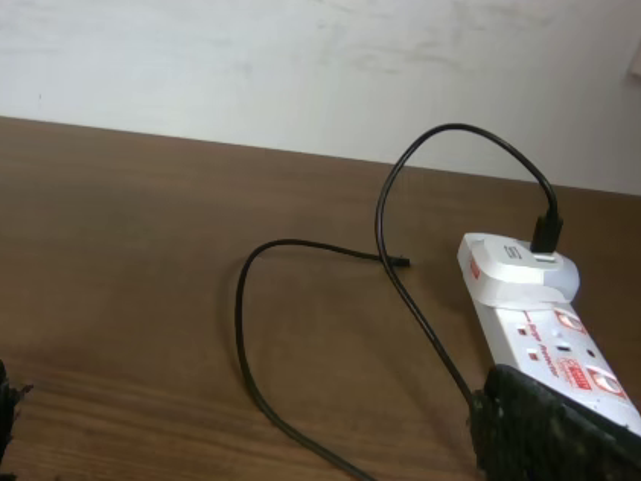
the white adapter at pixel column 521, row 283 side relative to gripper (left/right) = right
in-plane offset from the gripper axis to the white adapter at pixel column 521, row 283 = right by 7.3 inches; down by 4.6 inches
